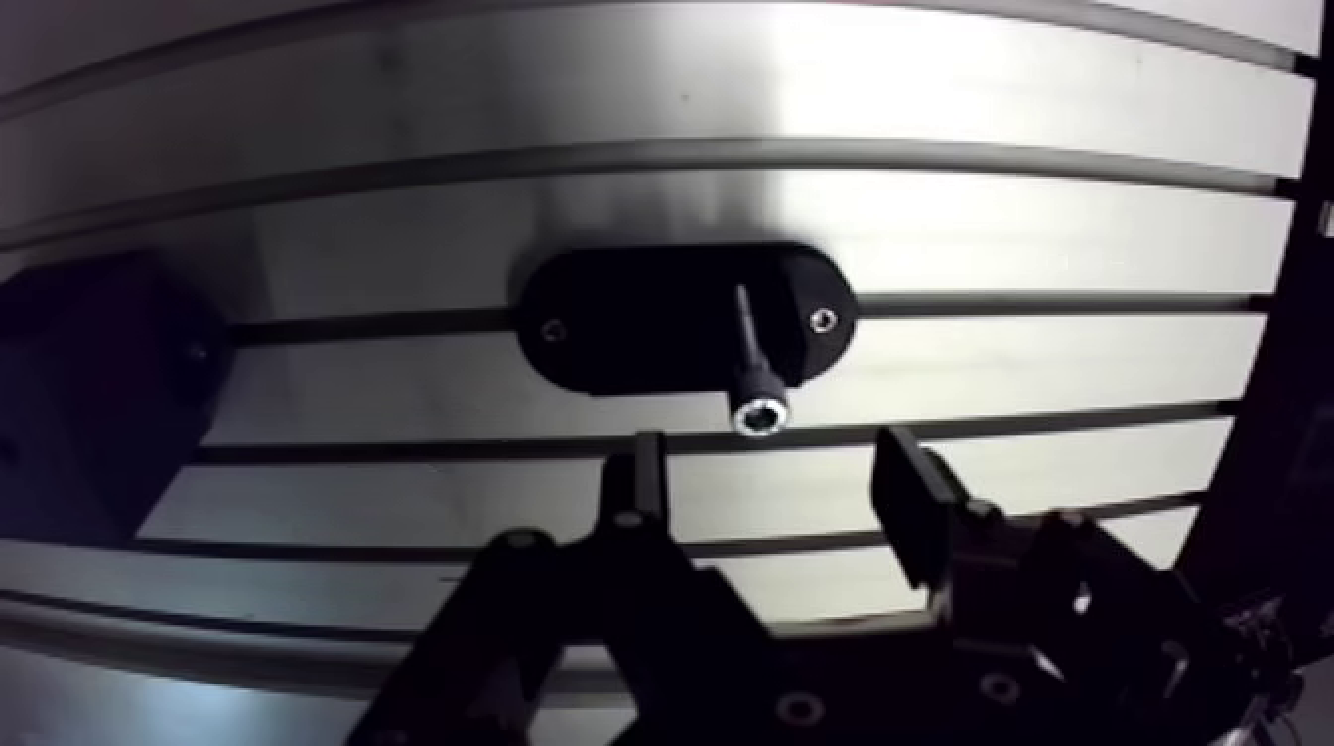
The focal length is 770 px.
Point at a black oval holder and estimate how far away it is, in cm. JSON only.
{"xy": [685, 318], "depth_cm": 22.3}
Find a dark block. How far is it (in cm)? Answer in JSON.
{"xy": [92, 397], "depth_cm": 18.5}
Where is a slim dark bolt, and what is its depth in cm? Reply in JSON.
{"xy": [755, 377], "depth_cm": 19.4}
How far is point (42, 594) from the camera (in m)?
0.313
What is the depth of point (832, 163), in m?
0.217
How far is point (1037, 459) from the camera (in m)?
0.269
